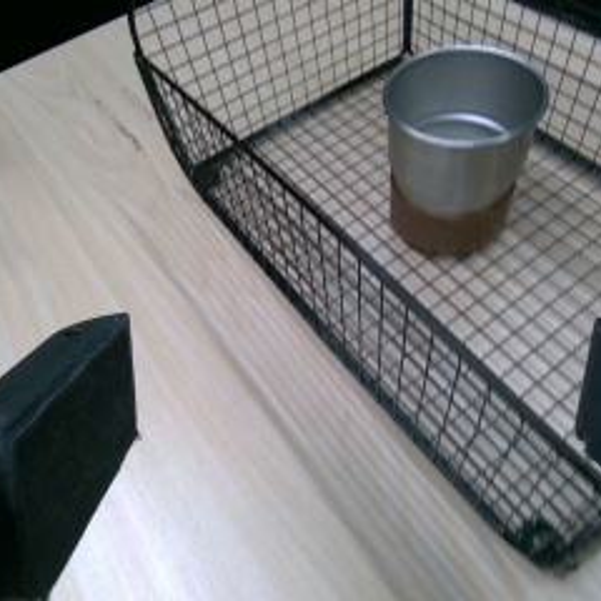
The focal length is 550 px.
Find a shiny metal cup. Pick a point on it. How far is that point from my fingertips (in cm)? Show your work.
Where the fingertips would meet: at (345, 332), depth: about 11.2 cm
Shiny metal cup: at (464, 91), depth: about 30.1 cm
Forward = object depth - fingertip depth = 30.1 - 11.2 = 18.9 cm
Right of the fingertips: about 8.1 cm
Down from the fingertips: about -12.2 cm
Total distance = sqrt(forward^2 + right^2 + down^2) = sqrt(18.9^2 + 8.1^2 + (-12.2)^2) = 23.9 cm
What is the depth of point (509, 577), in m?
0.227
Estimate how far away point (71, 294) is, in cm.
34.5
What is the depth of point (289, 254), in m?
0.339
